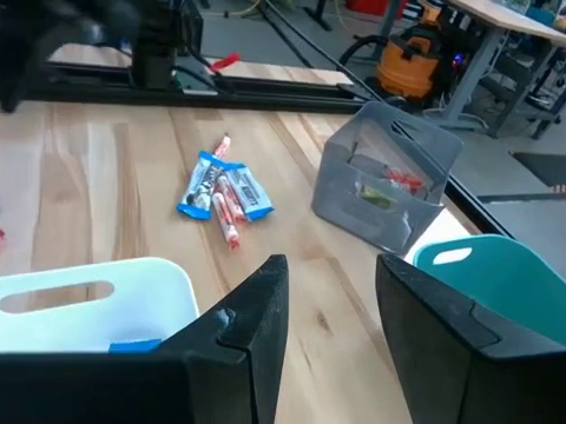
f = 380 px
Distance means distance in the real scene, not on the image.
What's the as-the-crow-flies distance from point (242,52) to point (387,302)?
About 314.9 centimetres.
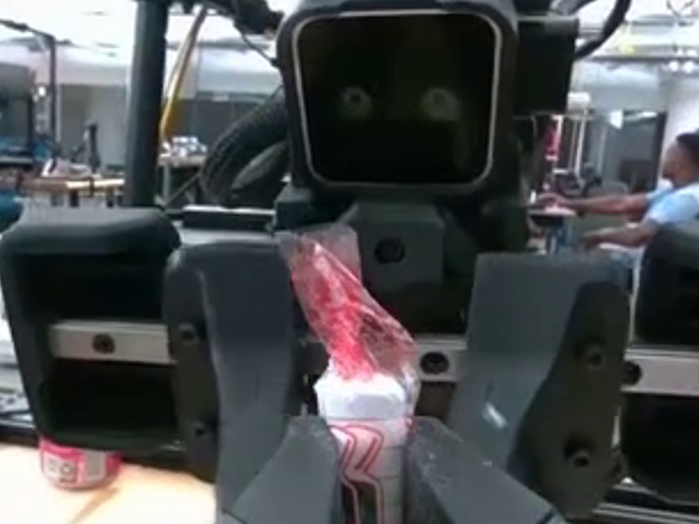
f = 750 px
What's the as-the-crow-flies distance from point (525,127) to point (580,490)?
About 8.0 centimetres.
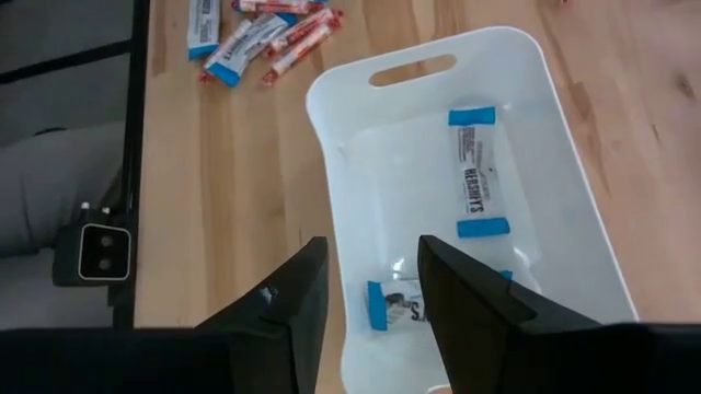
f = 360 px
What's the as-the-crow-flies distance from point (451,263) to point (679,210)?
About 24.1 centimetres.
